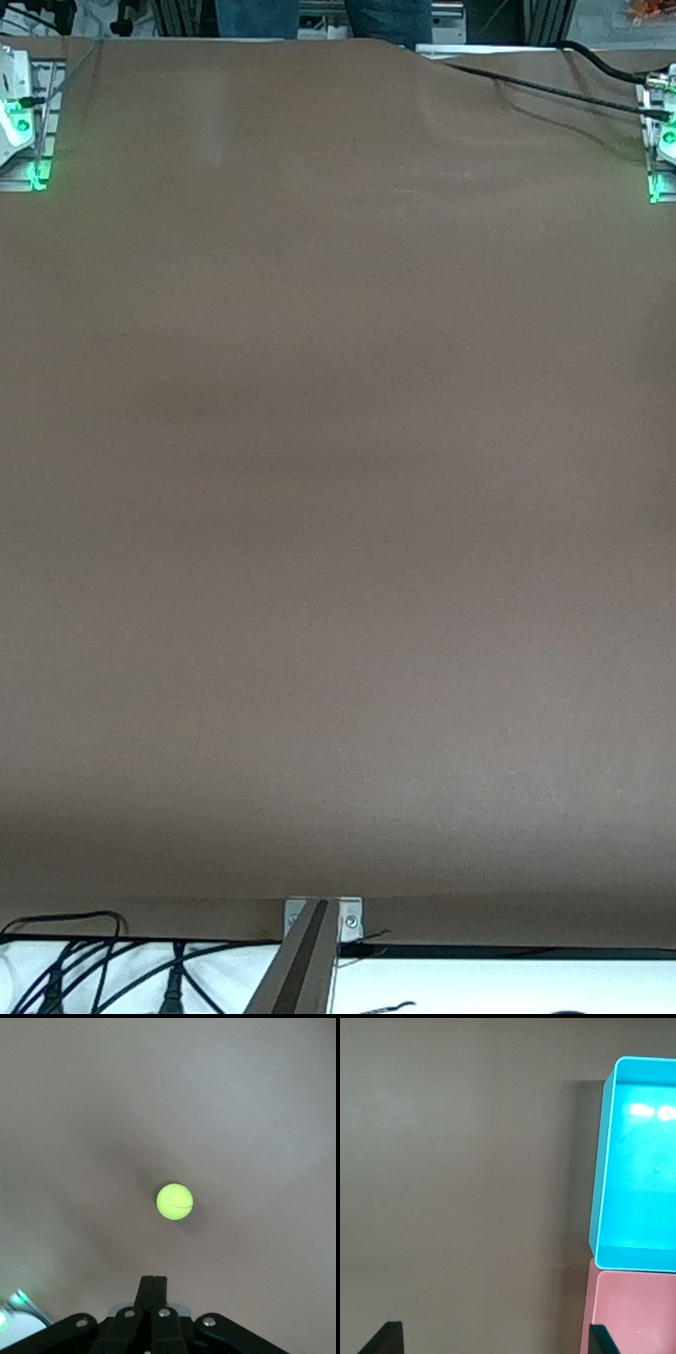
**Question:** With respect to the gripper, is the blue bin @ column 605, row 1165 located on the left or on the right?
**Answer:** Right

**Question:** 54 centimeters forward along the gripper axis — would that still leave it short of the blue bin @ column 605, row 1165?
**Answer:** No

